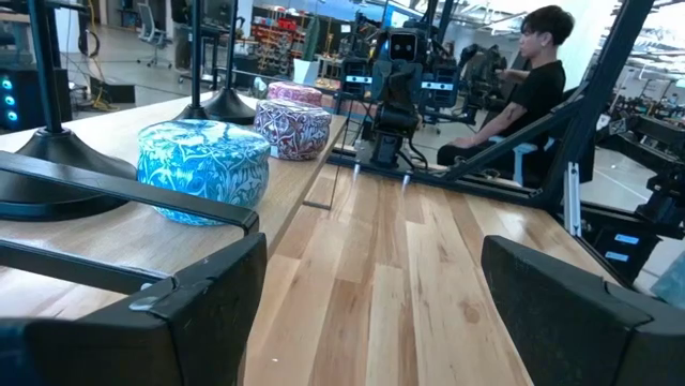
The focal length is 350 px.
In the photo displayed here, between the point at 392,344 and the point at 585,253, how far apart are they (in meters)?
0.454

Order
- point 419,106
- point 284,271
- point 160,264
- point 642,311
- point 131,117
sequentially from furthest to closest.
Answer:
point 419,106 > point 284,271 > point 131,117 > point 160,264 > point 642,311

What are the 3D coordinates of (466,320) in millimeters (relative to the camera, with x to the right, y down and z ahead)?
(132, 135, 377)

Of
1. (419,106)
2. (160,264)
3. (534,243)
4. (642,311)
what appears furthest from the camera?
(419,106)

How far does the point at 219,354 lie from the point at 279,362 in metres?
0.237

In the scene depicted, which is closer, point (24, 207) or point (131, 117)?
point (24, 207)

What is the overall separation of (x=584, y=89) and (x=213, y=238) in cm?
75.8

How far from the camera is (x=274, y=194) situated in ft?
0.755

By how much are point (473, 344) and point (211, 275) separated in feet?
1.113

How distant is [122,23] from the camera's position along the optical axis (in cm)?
434.8

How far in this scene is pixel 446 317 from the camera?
374 mm

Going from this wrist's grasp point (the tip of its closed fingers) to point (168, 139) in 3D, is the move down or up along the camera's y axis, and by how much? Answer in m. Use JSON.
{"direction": "up", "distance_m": 0.046}

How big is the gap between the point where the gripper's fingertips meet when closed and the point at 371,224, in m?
0.437

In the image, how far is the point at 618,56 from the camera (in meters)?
0.632

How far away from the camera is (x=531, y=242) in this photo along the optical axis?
59.0 cm

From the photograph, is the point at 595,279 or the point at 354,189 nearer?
the point at 595,279

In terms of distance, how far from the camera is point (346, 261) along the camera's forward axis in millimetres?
439

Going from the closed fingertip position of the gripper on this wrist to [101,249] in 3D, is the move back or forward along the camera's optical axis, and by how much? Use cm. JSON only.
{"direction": "forward", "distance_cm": 3.8}

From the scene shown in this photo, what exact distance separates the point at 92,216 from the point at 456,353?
1.039ft

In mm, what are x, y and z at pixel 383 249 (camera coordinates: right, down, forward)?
(54, 74, 482)

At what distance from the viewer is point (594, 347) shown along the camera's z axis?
0.214 feet

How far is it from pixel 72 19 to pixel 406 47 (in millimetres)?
4197

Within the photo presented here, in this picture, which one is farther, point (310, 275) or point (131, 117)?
point (310, 275)

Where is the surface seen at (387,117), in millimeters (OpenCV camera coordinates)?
(90, -164, 724)

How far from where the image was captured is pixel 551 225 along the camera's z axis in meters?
0.683

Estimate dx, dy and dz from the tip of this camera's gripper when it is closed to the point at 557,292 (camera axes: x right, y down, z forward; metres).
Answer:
(0.036, 0.002, -0.035)

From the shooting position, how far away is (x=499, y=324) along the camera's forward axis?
0.380 meters
